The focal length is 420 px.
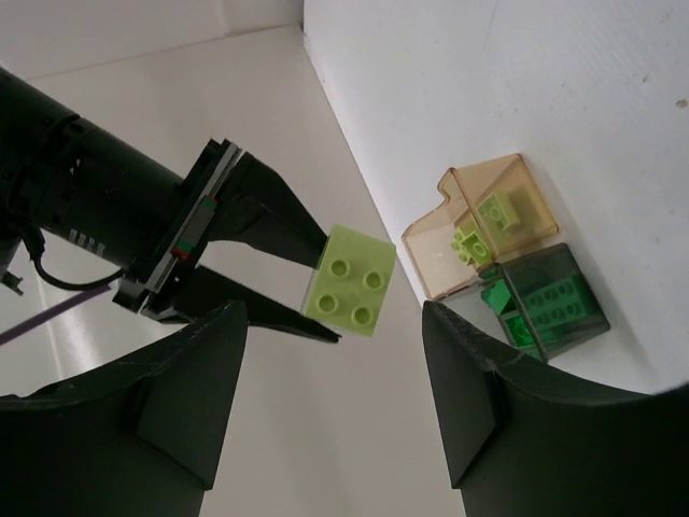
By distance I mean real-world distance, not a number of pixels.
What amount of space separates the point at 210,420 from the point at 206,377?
0.042 feet

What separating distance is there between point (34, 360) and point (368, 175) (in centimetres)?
56.6

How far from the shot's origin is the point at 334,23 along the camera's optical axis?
0.629 metres

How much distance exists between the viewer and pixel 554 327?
0.296 meters

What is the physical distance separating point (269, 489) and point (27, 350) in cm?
39.2

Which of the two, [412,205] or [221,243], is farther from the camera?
[221,243]

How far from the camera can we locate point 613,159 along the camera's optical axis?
0.260 metres

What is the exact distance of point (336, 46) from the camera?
65.6 cm

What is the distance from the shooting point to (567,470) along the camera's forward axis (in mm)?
56

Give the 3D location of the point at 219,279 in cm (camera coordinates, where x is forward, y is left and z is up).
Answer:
(18.9, 5.8, -0.7)

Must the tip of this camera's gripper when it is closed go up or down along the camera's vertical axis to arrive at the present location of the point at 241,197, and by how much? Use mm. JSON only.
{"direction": "up", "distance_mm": 48}

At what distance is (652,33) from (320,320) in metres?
0.224

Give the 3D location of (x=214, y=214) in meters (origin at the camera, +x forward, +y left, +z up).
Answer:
(0.191, 0.060, 0.023)

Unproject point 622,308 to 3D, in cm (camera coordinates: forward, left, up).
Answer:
(29.0, -19.1, -3.1)

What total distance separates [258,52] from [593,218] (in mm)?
718

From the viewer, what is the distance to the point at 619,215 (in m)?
0.268

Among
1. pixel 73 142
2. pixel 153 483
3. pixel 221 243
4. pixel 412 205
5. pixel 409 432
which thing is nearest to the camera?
pixel 153 483

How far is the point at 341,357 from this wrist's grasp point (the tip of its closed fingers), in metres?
0.500

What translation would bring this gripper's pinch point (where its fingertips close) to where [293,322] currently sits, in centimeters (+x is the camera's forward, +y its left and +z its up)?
(5.2, 2.0, -1.1)

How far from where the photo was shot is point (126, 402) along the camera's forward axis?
71 mm

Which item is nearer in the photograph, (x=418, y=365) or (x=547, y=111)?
(x=547, y=111)

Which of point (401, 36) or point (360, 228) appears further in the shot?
point (360, 228)

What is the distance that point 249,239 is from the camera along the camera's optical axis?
0.240m

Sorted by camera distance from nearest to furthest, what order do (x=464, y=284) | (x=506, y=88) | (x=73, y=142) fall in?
(x=73, y=142) → (x=506, y=88) → (x=464, y=284)

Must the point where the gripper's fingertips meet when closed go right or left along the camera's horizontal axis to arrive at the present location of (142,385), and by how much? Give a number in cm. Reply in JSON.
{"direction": "left", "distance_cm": 3.2}

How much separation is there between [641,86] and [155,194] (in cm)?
26.2

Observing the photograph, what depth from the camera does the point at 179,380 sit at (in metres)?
0.092
